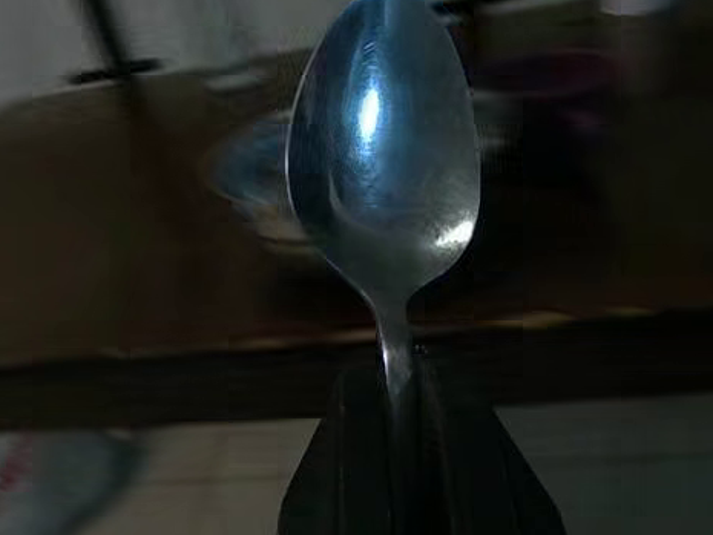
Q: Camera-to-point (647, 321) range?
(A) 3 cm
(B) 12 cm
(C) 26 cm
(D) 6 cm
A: C
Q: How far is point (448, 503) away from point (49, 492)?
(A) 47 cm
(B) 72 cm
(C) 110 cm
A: C
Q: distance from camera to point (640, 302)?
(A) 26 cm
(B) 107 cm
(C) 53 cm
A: A
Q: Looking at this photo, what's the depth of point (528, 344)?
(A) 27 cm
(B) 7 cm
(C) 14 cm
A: A
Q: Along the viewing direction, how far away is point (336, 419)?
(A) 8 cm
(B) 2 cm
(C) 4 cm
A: A
